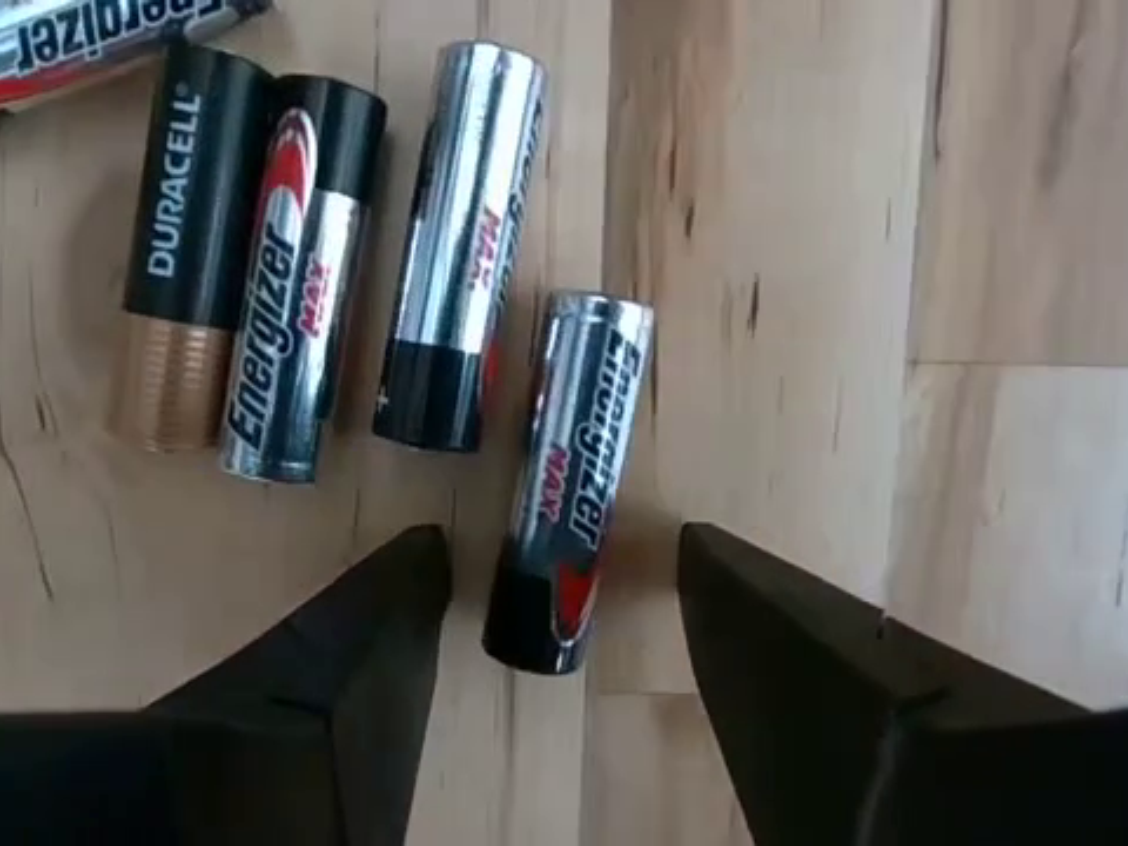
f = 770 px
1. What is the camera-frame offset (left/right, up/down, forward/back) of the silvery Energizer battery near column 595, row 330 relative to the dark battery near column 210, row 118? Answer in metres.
right 0.044, down 0.023 and forward 0.005
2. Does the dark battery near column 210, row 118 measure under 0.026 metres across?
yes
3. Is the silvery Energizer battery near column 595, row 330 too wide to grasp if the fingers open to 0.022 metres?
no
